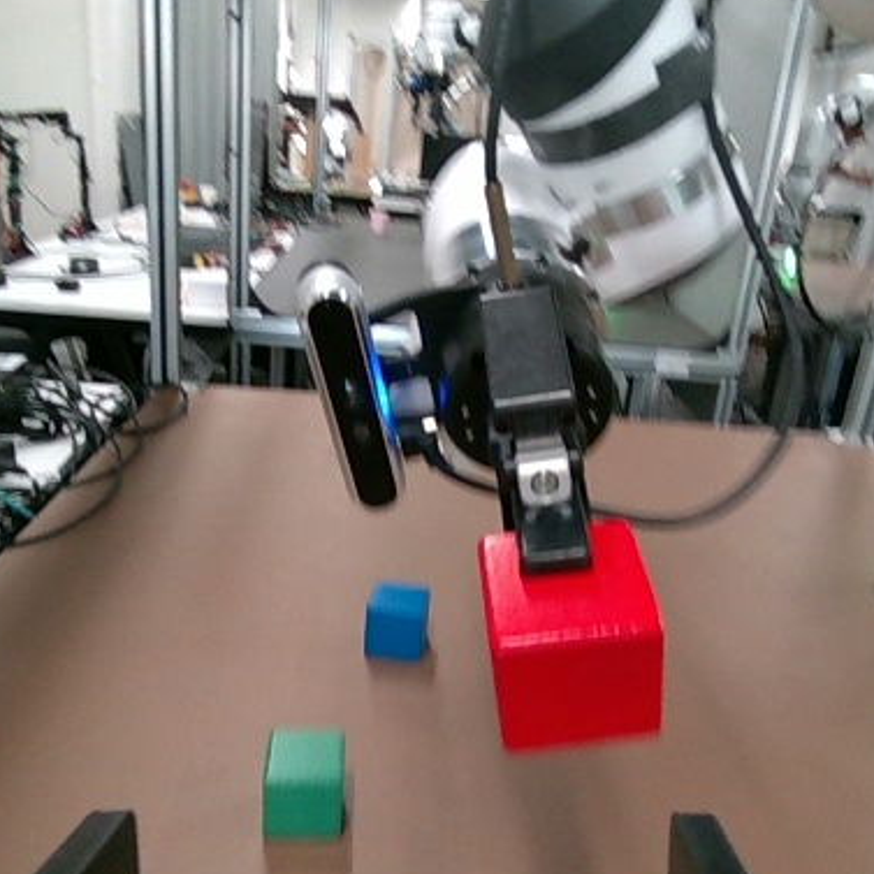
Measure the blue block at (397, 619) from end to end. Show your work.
Actual size ≈ 6.6 cm
Opposite edges: (395, 659), (399, 585)
Size in pixels = √((399 − 395)² + (659 − 585)²) = 74 px
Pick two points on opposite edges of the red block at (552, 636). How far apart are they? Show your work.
Actual size ≈ 6.2 cm
Opposite edges: (489, 644), (661, 624)
Size in pixels = √((661 − 489)² + (644 − 624)²) = 173 px
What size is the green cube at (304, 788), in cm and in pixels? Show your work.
Actual size ≈ 7.0 cm
Opposite edges: (304, 729), (304, 838)
Size in pixels = 838 − 729 = 109 px
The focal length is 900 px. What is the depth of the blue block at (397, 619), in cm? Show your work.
Depth = focal length × actual size / size in pixels = 900 × 6.6 / 74 = 80.3 cm
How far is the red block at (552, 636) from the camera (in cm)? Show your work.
Depth = focal length × actual size / size in pixels = 900 × 6.2 / 173 = 32.3 cm
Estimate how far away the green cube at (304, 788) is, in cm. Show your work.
Depth = focal length × actual size / size in pixels = 900 × 7.0 / 109 = 57.8 cm
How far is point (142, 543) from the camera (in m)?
0.965
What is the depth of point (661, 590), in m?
0.980
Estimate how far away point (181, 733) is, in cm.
67.8
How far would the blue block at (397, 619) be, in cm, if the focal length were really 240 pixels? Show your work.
Depth = focal length × actual size / size in pixels = 240 × 6.6 / 74 = 21.4 cm
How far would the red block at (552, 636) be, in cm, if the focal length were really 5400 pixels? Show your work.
Depth = focal length × actual size / size in pixels = 5400 × 6.2 / 173 = 193.5 cm
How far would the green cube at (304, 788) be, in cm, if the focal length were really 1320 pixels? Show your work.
Depth = focal length × actual size / size in pixels = 1320 × 7.0 / 109 = 84.8 cm
